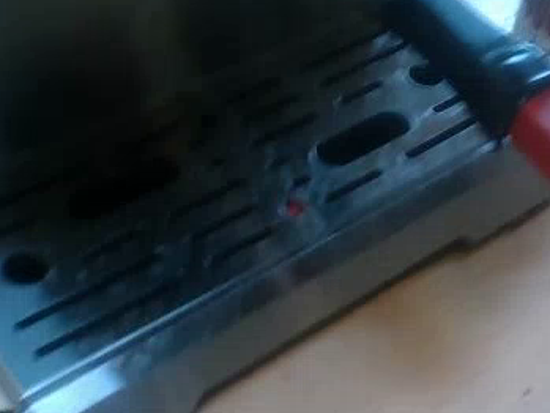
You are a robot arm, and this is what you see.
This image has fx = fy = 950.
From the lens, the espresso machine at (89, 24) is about 413 millimeters away.
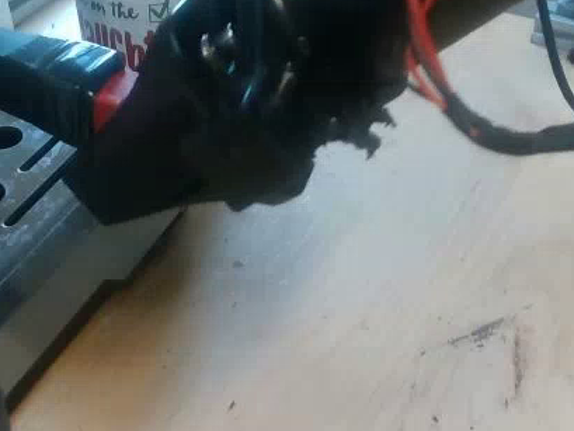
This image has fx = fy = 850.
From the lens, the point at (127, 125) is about 248 millimeters away.
